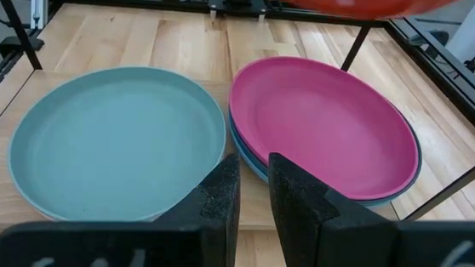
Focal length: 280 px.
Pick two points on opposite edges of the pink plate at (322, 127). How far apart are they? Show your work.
Actual size ≈ 19.9 cm
Opposite edges: (231, 88), (417, 162)
Size in pixels = √((417 - 231)² + (162 - 88)²) = 200 px
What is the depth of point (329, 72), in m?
0.362
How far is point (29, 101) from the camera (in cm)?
31.6
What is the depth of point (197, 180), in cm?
24.6
